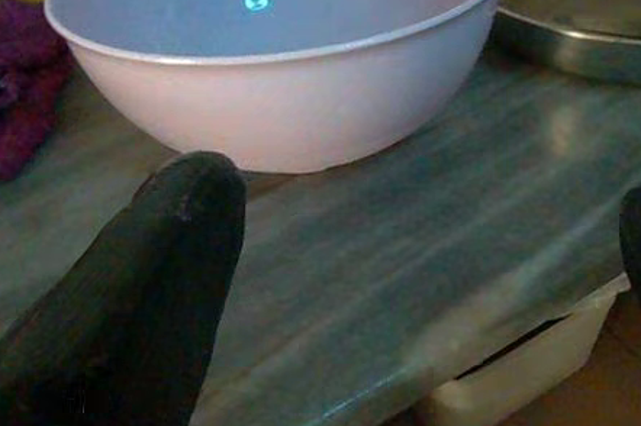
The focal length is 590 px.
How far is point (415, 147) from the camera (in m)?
0.213
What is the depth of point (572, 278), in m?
0.167
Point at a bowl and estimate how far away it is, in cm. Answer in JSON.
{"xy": [287, 28], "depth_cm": 23.9}
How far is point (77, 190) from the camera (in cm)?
20.2
